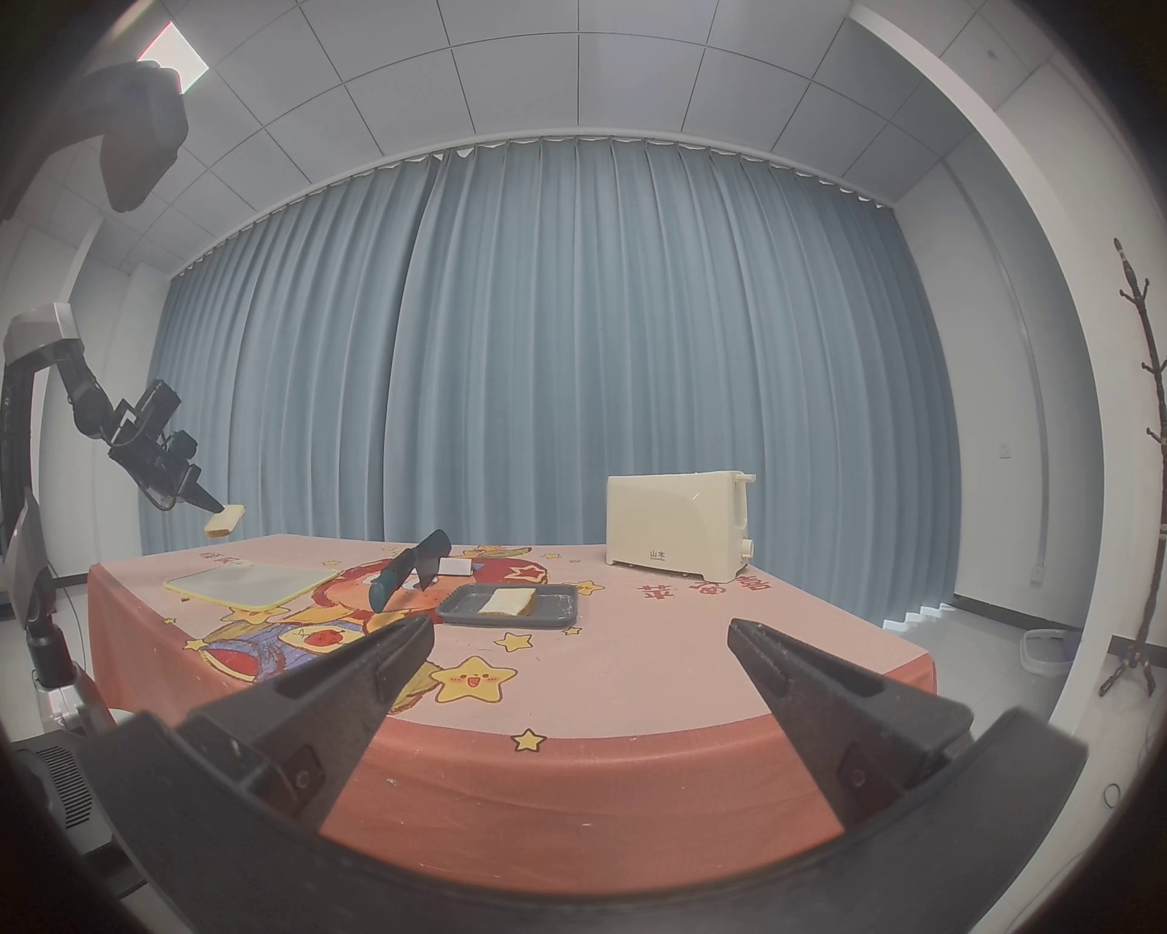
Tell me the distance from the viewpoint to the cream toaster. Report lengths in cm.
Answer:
~44.2 centimetres.
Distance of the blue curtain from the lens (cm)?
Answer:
~126.4 centimetres.
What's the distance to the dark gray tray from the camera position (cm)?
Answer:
~35.6 centimetres.
